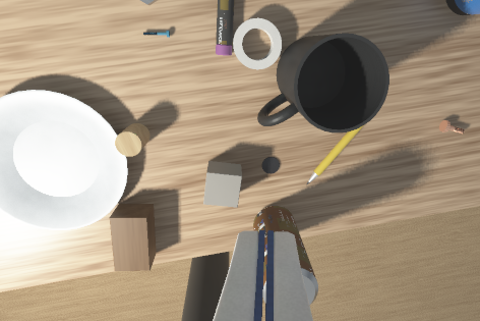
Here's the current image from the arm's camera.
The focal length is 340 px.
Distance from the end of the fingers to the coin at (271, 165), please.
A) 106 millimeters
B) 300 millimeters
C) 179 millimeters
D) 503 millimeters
B)
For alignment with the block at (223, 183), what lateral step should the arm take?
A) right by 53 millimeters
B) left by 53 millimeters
B)
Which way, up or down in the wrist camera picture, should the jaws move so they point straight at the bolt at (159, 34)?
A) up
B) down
A)
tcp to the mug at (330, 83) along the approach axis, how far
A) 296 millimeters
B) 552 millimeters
A)
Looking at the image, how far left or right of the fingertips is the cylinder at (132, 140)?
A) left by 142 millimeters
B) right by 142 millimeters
A)
